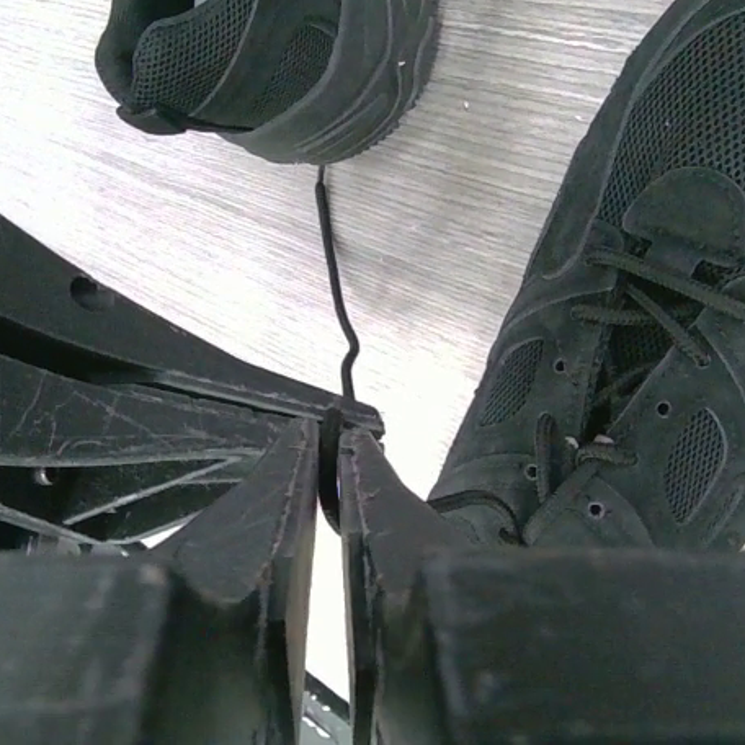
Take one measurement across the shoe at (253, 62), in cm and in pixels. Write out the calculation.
True span ≈ 12.1 cm
Opposite edges: (97, 62), (432, 62)
Apparent span = 432 - 97 = 335 px
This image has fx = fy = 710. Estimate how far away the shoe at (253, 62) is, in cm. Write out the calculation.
Depth = focal length × true span / apparent span = 710 × 12.1 / 335 = 25.6 cm
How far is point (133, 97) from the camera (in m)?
0.219
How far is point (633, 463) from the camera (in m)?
0.176
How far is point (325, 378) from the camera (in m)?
0.341
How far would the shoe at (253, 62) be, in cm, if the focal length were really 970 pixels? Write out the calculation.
Depth = focal length × true span / apparent span = 970 × 12.1 / 335 = 35.0 cm
